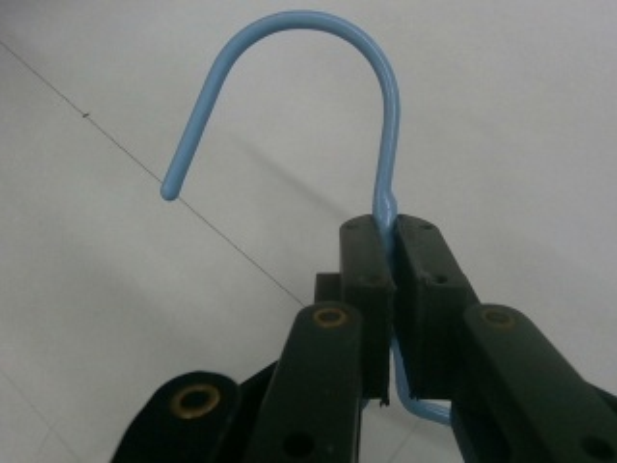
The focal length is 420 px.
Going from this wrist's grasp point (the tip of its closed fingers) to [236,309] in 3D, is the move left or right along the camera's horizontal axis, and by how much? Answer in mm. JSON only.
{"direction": "left", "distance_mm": 46}

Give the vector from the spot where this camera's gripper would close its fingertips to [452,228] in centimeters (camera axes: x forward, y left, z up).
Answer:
(5.2, -3.8, 0.8)

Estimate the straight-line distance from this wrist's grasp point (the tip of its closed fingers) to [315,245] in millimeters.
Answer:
59

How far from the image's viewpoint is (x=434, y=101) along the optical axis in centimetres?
18.0

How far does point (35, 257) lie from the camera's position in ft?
0.594

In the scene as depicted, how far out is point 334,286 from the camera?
86 millimetres

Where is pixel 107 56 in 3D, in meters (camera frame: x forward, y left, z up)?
(0.207, 0.095, 0.083)

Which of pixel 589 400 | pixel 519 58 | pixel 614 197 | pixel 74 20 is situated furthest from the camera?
pixel 74 20

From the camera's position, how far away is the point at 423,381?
74 millimetres

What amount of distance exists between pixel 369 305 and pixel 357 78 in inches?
5.53

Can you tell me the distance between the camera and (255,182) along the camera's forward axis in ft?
0.588

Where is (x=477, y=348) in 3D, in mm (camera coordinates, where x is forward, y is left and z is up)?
(62, -26, -18)

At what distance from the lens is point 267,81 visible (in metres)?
0.192

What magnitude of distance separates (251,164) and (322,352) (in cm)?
13.2

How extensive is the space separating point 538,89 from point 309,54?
0.104m

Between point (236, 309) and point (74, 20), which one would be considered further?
point (74, 20)

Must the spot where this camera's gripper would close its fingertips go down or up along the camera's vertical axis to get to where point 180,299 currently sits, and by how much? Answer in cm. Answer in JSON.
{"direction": "down", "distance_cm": 2.0}

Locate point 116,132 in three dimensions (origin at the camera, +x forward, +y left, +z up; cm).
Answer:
(19.4, 8.5, 4.4)

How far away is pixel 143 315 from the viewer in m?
0.169

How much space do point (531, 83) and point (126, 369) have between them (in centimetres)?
20.4

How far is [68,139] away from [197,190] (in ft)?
0.216

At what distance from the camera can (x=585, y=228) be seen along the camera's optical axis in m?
0.156

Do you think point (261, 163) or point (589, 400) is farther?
point (261, 163)

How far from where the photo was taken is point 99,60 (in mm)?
206

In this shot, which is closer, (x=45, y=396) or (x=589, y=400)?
(x=589, y=400)

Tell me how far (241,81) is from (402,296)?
0.477ft

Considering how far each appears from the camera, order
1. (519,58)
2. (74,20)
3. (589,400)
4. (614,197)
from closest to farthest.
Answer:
(589,400), (614,197), (519,58), (74,20)
